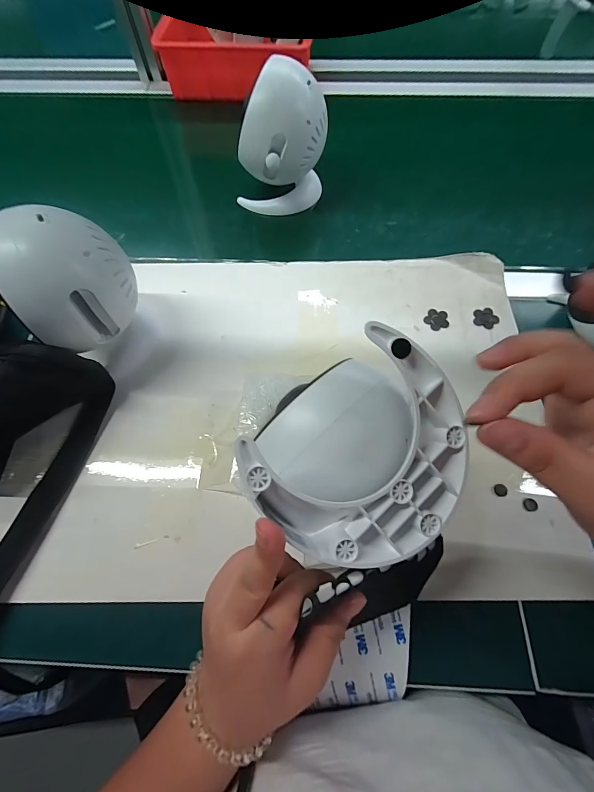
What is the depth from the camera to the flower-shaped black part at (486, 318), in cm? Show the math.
Edge pixels: (472, 319), (499, 319)
True span across the line of sight: about 2.9 cm
Span in pixels = 499 - 472 = 27 px
Focal length: about 330 px
Depth = focal length * true span / span in pixels = 330 * 2.9 / 27 = 35.4 cm
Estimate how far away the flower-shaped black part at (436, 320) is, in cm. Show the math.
Edge pixels: (423, 320), (448, 320)
True span across the line of sight: about 2.8 cm
Span in pixels = 448 - 423 = 25 px
Depth = focal length * true span / span in pixels = 330 * 2.8 / 25 = 37.0 cm
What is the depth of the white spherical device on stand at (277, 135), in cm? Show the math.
Edge pixels: (290, 56), (274, 216)
True span across the line of sight: about 19.4 cm
Span in pixels = sqrt((290 - 274)^2 + (216 - 56)^2) = 161 px
Depth = focal length * true span / span in pixels = 330 * 19.4 / 161 = 39.8 cm
